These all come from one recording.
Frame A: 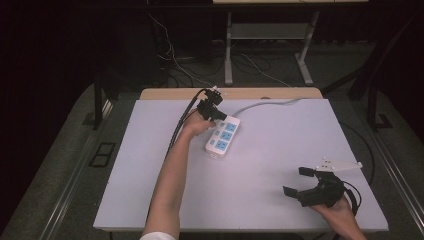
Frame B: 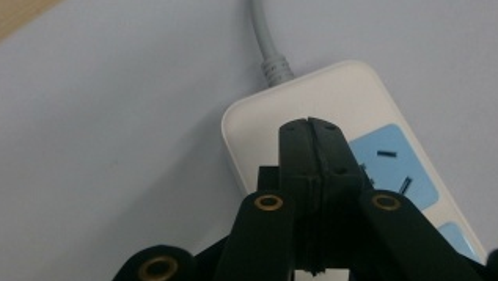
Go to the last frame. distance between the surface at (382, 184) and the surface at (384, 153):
0.5 inches.
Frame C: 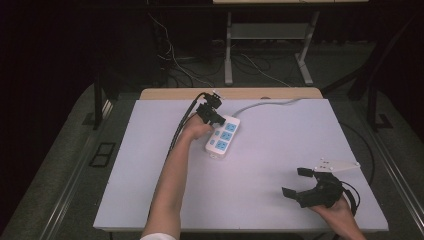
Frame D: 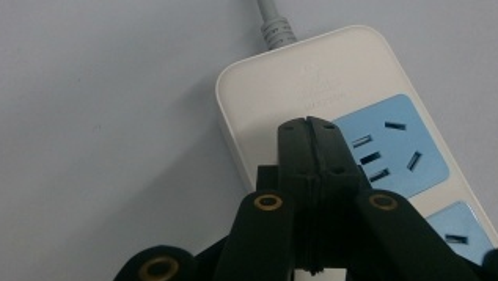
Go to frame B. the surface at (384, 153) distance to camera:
5.0 inches.
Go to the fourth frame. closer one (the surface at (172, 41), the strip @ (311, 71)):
The strip @ (311, 71).
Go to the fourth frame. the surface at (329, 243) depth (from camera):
3.2 inches.
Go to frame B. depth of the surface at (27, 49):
6.6 inches.
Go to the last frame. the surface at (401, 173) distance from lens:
4.4 inches.
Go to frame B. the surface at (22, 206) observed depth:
5.8 inches.
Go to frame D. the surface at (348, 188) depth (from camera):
3.0 inches.
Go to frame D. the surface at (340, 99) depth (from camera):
4.6 inches.
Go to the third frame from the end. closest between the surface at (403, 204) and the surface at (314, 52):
The surface at (403, 204).
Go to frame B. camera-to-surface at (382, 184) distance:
4.9 inches.
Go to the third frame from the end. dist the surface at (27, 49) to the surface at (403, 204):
7.0 inches.
